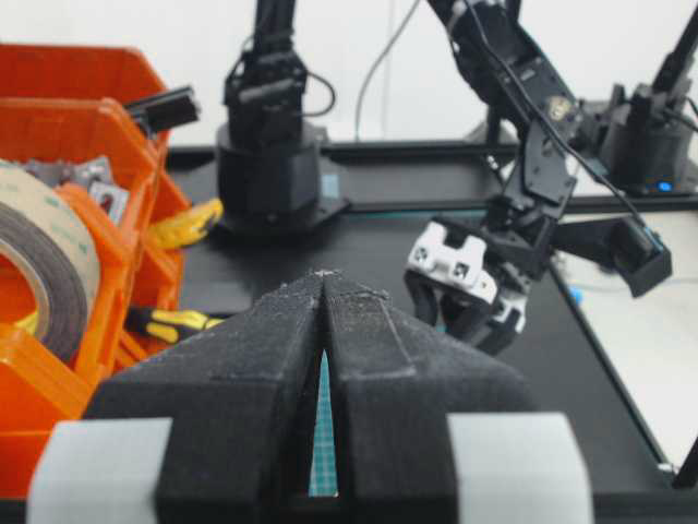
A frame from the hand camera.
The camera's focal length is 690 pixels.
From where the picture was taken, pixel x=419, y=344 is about 3.7 inches away.
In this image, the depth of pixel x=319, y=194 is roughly 32.7 inches.
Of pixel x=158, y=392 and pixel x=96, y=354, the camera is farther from pixel x=96, y=354.
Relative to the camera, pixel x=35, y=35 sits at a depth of 53.6 inches.
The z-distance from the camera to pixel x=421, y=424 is 2.7 inches.
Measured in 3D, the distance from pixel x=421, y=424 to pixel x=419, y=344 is 1.0 inches.
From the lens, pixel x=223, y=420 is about 2.7 inches away.
